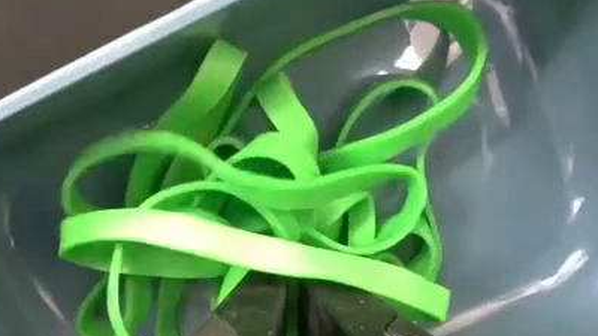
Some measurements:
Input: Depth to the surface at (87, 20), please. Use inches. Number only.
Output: 3.9
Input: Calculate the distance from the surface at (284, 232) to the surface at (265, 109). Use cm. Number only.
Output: 2.8
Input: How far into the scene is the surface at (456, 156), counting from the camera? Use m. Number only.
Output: 0.123
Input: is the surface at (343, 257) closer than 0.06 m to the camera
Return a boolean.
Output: false
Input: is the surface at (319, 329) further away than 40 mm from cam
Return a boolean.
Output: true
